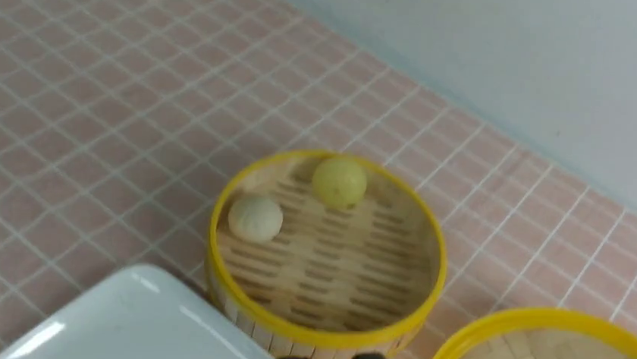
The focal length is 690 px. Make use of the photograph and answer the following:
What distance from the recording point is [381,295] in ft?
2.10

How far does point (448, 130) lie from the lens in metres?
0.85

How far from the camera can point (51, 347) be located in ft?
1.88

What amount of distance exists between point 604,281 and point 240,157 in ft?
1.35

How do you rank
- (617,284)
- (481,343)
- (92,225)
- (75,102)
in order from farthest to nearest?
(75,102) > (617,284) > (92,225) > (481,343)

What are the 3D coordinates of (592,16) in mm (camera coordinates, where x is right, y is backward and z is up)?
(277, -719, 164)

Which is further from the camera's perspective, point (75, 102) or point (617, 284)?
point (75, 102)

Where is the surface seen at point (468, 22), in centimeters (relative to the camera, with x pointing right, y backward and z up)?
(17.4, -82.0, 18.1)

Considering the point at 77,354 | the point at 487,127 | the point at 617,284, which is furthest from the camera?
the point at 487,127

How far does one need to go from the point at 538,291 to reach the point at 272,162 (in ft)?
0.99

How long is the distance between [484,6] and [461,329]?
0.37 meters

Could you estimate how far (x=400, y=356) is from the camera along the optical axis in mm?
627

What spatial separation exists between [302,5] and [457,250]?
0.44 metres

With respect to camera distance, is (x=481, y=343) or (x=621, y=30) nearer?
(x=481, y=343)

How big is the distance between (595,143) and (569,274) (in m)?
0.17

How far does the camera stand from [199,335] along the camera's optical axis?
1.973 feet

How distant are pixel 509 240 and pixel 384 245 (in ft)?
0.50

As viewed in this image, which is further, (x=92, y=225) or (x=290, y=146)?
(x=290, y=146)

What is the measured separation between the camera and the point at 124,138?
2.484 ft

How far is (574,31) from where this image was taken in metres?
0.74

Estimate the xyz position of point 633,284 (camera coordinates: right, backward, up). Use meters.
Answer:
(0.331, -0.729, -0.111)

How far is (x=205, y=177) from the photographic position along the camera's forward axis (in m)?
0.74

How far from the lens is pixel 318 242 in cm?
66.9
